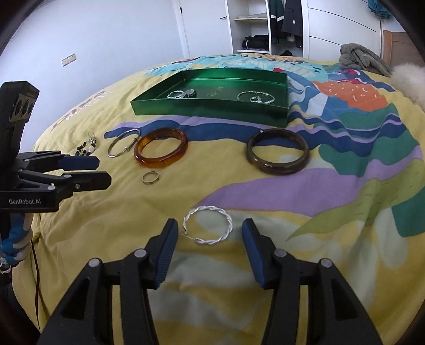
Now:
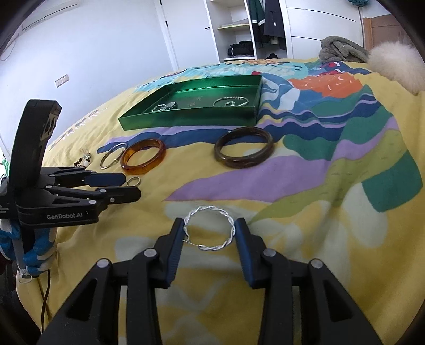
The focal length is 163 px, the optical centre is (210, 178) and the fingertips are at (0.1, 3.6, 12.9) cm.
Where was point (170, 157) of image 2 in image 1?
[195, 152]
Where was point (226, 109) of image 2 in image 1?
[253, 105]
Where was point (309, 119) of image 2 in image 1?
[339, 130]
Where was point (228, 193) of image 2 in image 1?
[267, 203]
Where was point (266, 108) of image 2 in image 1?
[296, 111]
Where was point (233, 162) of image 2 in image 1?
[269, 168]
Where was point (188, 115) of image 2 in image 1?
[210, 106]
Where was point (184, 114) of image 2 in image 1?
[205, 105]
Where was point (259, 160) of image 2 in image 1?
[296, 169]
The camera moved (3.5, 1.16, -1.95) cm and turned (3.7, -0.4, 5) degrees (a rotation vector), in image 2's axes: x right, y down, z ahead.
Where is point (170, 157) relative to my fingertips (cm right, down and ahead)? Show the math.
Match in image 1: (195, 152)
Lens distortion: small
Corrected for the turn = (195, 152) rotated by (-3.7, 0.4, -5) degrees = (195, 164)
Shift in x = 195 − 170 = 25 px
Pixels from centre = 195 − 210 = -15 px
Depth = (focal length × move right − pixels from centre × move ahead) ÷ shift = (163 × 3.5 − (-15) × (-1.95)) ÷ 25 = (570.5 − 29.25) ÷ 25 = 541.25 ÷ 25 = 21.6 cm
Right of the camera ≈ -5.4 cm
Down from the camera ≈ -2.9 cm
Offset = (right, down, depth) − fingertips = (-5.4, -2.9, 21.6) − (0.1, 3.6, 12.9) = (-5.5, -6.5, 8.7) cm
Would closing now pinch that exact spot? no
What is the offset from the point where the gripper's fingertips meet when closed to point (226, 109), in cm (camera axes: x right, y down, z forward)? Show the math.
Match in image 1: (253, 105)
Lens distortion: too large to triangulate
Depth ≈ 22.9 cm
Right of the camera ≈ 2.4 cm
Down from the camera ≈ -10.4 cm
Offset = (right, down, depth) − fingertips = (2.4, -10.4, 22.9) − (0.1, 3.6, 12.9) = (2.3, -14.0, 10.0) cm
Would closing now pinch that exact spot? no
